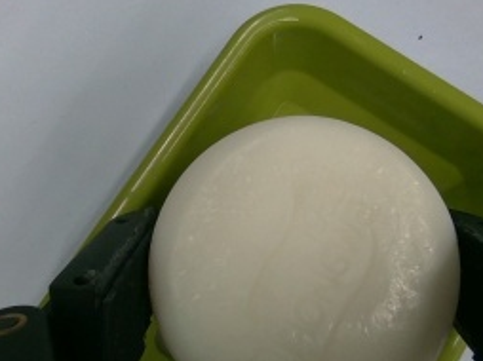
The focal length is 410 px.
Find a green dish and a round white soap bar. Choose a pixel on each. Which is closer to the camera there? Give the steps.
Green dish: pixel (301, 63), depth ≈ 12.9 cm
Round white soap bar: pixel (303, 261), depth ≈ 7.6 cm
Compare the depths: 7.6 < 12.9
Closer to the camera: round white soap bar
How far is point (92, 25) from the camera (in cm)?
15.2
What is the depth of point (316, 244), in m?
0.076
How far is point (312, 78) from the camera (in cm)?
13.2
